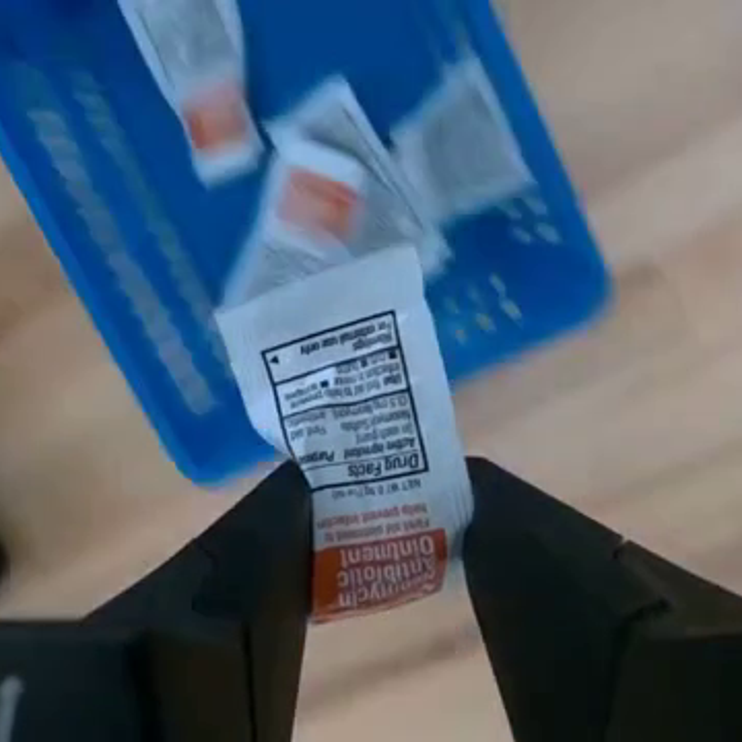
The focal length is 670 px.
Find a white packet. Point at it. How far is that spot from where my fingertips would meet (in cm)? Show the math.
Where the fingertips would meet: at (390, 494), depth ≈ 11.0 cm
White packet: at (184, 58), depth ≈ 19.5 cm
Forward = object depth - fingertip depth = 19.5 - 11.0 = 8.5 cm
Right of the fingertips ≈ -5.3 cm
Down from the fingertips ≈ -11.3 cm
Straight-line distance = sqrt(forward^2 + right^2 + down^2) = sqrt(8.5^2 + (-5.3)^2 + (-11.3)^2) = 15.1 cm
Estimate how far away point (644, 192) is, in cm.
18.9
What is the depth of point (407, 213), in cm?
19.7
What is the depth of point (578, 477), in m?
0.212
